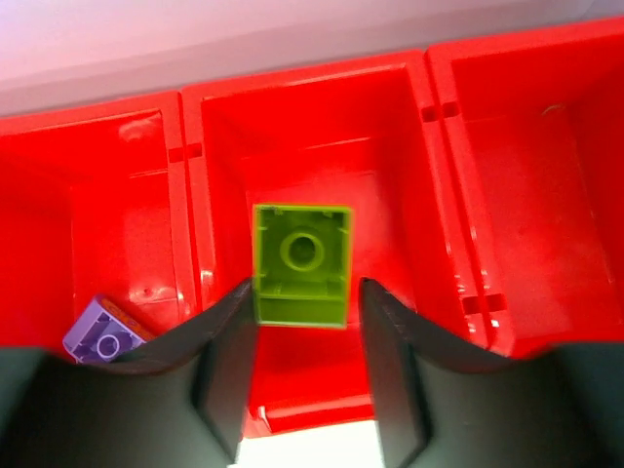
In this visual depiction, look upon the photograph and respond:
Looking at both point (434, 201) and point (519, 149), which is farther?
point (519, 149)

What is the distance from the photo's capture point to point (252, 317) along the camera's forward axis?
133mm

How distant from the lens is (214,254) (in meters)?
0.171

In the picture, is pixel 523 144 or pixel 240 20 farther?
pixel 523 144

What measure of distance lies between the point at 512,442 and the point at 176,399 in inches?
1.92

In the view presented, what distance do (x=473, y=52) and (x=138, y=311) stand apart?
23.9cm

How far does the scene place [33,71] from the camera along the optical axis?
0.742 feet

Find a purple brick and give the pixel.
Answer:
[105,342]

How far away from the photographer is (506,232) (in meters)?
0.240

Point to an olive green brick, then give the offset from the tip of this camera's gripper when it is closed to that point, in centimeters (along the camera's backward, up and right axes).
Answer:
(303,264), offset (0.4, 0.9, -0.2)

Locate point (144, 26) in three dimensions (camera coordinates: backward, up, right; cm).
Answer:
(-20.6, 11.1, -8.9)

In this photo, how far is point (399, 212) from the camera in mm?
244

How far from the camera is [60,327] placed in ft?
0.759

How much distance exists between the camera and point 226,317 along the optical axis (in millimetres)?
102

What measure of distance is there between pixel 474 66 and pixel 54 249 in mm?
261

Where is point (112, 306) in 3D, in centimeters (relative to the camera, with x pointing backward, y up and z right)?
(-23.3, -4.5, -12.0)

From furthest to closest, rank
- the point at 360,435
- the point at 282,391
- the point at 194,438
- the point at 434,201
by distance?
the point at 360,435
the point at 282,391
the point at 434,201
the point at 194,438

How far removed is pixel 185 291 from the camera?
169 mm

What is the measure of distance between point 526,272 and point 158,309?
9.10 inches
